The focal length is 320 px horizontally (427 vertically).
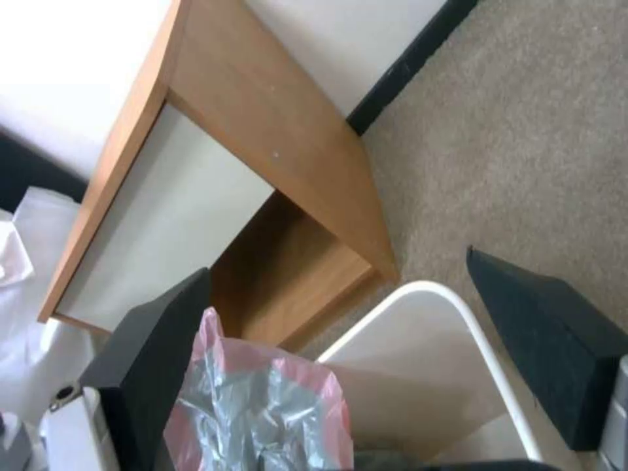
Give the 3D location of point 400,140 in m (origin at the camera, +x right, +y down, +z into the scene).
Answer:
(0.179, -0.149, 0.664)

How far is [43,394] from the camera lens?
0.49m

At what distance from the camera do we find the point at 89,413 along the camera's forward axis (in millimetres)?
64

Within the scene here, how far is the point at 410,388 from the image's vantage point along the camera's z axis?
31.0 centimetres

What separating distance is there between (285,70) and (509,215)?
409 mm

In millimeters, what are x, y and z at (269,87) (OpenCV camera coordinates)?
(-69, -173, 493)

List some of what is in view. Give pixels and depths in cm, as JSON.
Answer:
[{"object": "can", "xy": [451, 308], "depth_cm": 21.6}, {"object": "bag", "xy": [262, 405], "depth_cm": 28.0}]

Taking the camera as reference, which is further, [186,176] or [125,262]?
[125,262]

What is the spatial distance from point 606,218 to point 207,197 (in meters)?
0.49

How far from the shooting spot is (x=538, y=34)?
51.7 centimetres

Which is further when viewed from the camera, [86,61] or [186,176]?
[86,61]

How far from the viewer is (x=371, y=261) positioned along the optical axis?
522mm

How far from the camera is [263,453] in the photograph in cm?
27.5

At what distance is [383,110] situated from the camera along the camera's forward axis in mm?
726

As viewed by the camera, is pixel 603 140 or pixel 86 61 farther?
pixel 86 61

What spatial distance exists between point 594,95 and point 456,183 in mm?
194

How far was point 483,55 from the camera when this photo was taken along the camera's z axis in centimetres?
58.0

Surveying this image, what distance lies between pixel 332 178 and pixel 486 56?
0.34m
